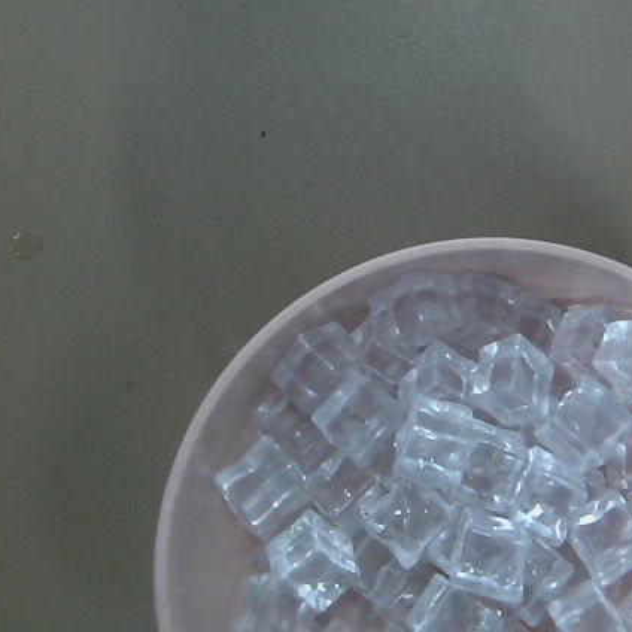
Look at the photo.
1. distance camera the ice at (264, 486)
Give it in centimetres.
~24 cm
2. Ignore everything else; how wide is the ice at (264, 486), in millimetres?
~25 mm
